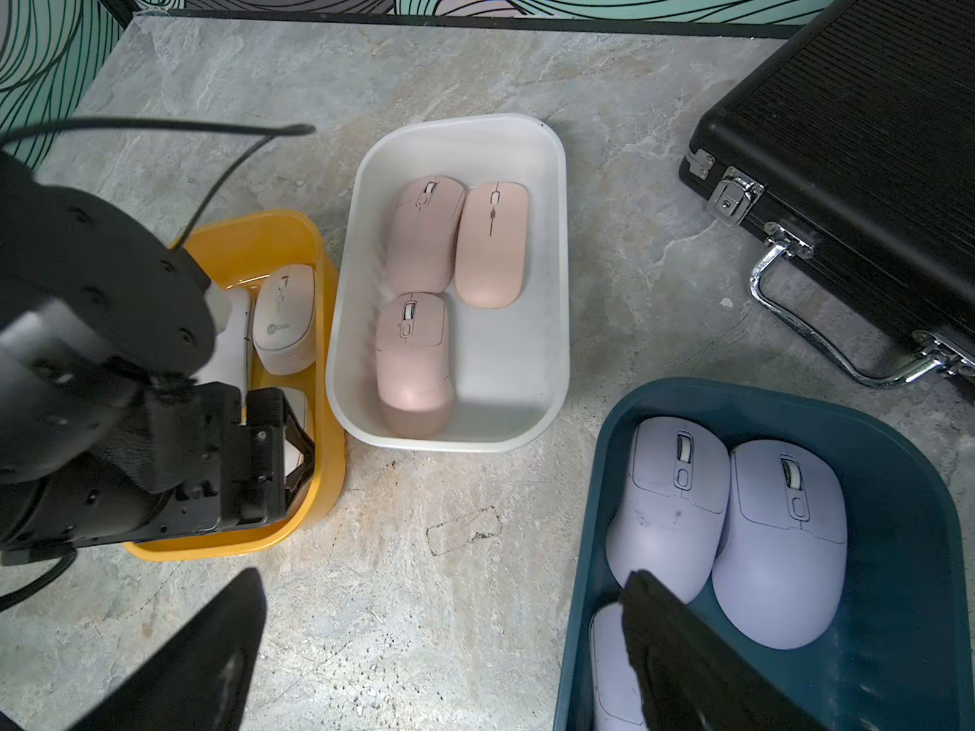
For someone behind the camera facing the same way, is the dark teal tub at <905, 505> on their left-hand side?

No

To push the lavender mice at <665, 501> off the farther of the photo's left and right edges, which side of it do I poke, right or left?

Right

